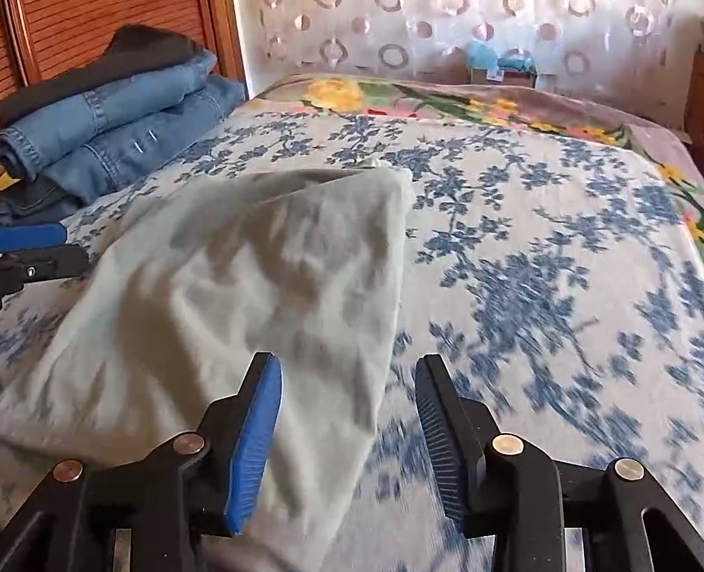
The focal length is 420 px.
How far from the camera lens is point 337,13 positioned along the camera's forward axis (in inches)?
72.13

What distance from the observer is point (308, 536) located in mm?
145

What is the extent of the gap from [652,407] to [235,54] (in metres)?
2.436

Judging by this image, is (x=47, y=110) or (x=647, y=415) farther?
(x=47, y=110)

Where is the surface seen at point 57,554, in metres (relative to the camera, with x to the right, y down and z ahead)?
(-0.046, 0.044, 0.044)

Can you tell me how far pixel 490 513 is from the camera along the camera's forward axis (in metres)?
0.066

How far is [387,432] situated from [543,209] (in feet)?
0.688

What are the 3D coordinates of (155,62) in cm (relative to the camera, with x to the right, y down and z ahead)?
(-19.9, -22.3, 34.7)

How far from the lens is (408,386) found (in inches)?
7.67

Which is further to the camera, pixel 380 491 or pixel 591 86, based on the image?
pixel 591 86

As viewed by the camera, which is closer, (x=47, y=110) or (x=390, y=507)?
(x=390, y=507)

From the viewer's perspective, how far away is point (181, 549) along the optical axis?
0.051 metres

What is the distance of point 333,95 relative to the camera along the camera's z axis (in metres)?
1.249

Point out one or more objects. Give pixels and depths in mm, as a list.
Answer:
- flowered blanket [487, 101]: 1181 mm

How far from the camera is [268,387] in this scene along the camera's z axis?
0.346ft

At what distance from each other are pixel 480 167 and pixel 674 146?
3.728ft

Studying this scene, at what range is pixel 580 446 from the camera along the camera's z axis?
0.160 meters

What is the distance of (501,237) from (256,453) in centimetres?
23.2
